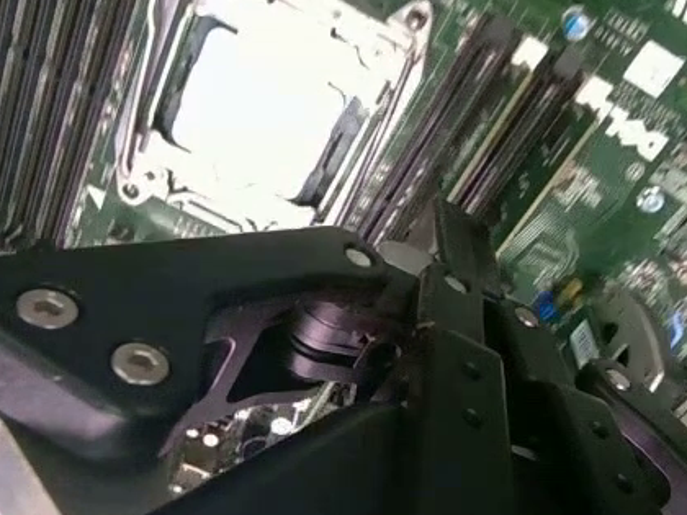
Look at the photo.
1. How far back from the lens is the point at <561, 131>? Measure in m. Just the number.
0.176
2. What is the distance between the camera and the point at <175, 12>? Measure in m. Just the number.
0.187
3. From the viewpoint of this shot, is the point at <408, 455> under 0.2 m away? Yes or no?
yes
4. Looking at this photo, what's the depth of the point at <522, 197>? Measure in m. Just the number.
0.184
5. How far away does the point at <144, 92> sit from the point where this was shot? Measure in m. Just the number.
0.203
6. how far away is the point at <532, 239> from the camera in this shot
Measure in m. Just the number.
0.213
